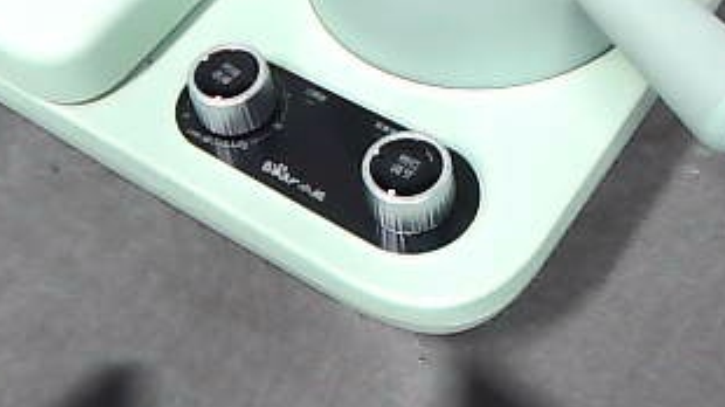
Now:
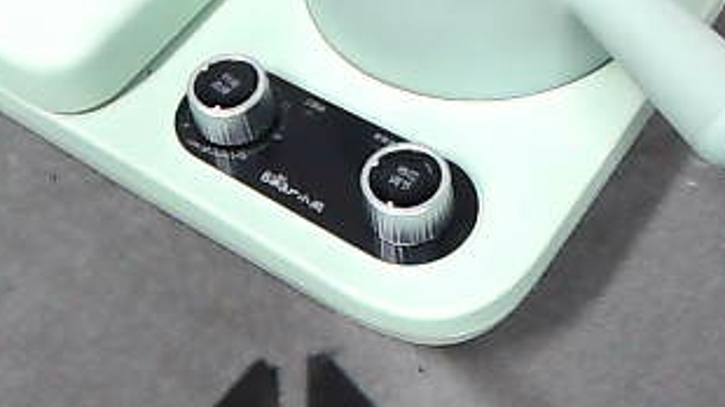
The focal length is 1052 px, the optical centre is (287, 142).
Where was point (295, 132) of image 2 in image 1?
[296, 121]
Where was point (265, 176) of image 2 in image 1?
[266, 166]
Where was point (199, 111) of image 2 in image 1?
[200, 100]
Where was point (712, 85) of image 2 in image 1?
[714, 71]
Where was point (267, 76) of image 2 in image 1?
[268, 65]
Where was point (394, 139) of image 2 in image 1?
[395, 127]
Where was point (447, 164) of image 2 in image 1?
[449, 153]
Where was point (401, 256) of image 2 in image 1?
[402, 245]
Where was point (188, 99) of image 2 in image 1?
[188, 89]
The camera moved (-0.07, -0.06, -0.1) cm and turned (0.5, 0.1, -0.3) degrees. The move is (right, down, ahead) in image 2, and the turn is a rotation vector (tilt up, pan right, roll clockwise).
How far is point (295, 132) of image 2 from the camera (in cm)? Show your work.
In image 1: (296, 121)
Lens distortion: small
Corrected for the turn = (296, 121) rotated by (-0.5, -0.1, 0.3) degrees = (294, 130)
Parallax in y = 130 − 132 = -2 px, too small to triangulate
Depth by eye ≈ 41.7 cm
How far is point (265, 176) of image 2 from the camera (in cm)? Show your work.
In image 1: (266, 166)
Lens distortion: small
Corrected for the turn = (266, 166) rotated by (-0.5, -0.1, 0.3) degrees = (264, 175)
Parallax in x = 264 − 265 = -1 px, too small to triangulate
Depth by eye ≈ 40.7 cm
